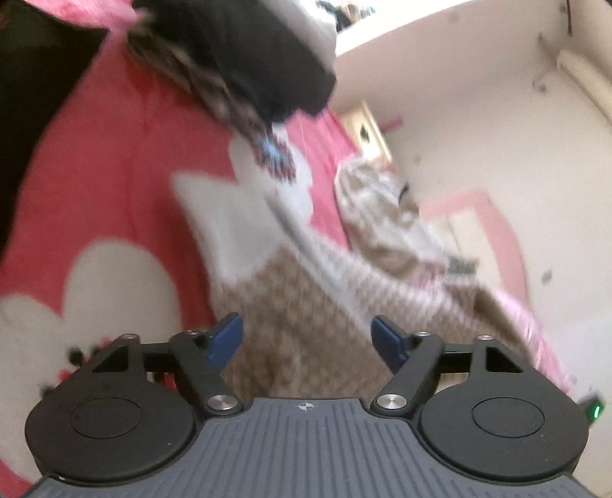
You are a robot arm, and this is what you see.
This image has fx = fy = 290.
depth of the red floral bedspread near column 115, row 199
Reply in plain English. Looking through the camera, the red floral bedspread near column 115, row 199 is about 179 mm away.
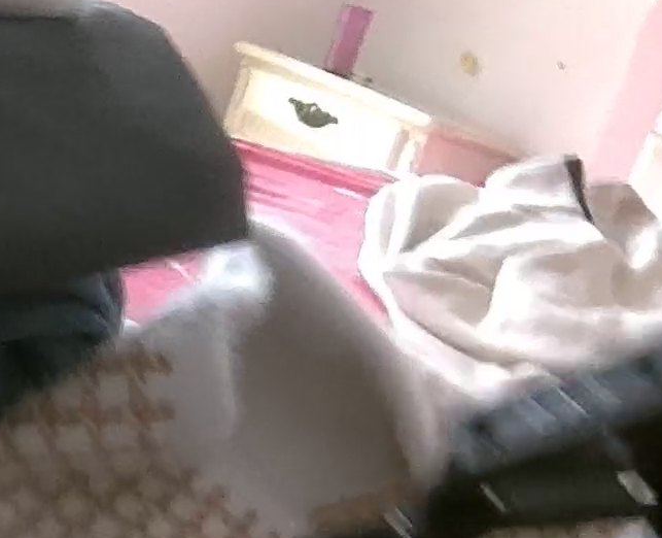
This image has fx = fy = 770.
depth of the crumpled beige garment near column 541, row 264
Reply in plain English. Looking through the camera, the crumpled beige garment near column 541, row 264 is about 539 mm away.
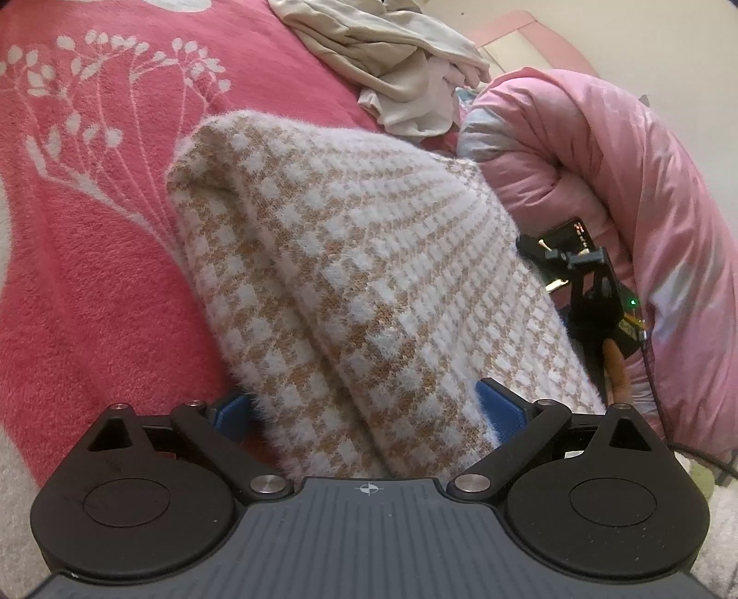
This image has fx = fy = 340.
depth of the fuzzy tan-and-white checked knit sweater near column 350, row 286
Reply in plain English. Looking through the camera, the fuzzy tan-and-white checked knit sweater near column 350, row 286 is about 115 mm away.
